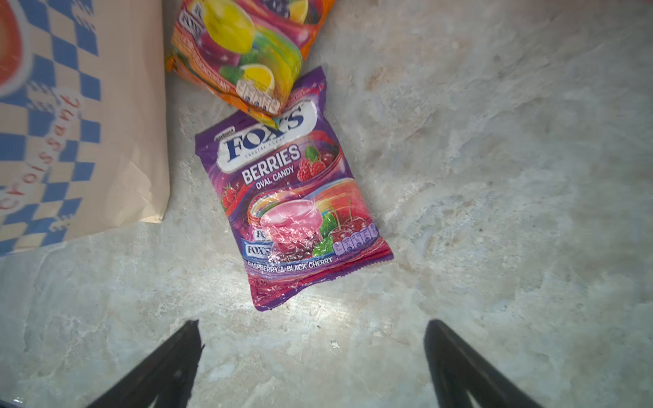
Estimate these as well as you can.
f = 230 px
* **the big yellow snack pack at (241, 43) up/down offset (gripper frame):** Up 11.3 centimeters.
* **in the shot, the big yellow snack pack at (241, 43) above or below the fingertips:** Above.
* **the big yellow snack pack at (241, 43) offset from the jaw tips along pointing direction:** 15.6 centimeters.
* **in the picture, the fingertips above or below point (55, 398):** Above.
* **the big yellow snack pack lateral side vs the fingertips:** Left.
